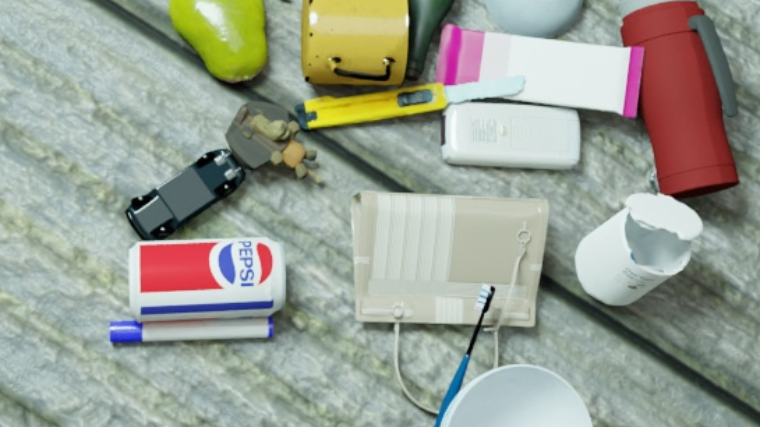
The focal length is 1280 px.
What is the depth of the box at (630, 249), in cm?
117.5
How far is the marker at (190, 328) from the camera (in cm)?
113.4
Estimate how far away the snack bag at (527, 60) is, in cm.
124.3
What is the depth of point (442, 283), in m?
1.15
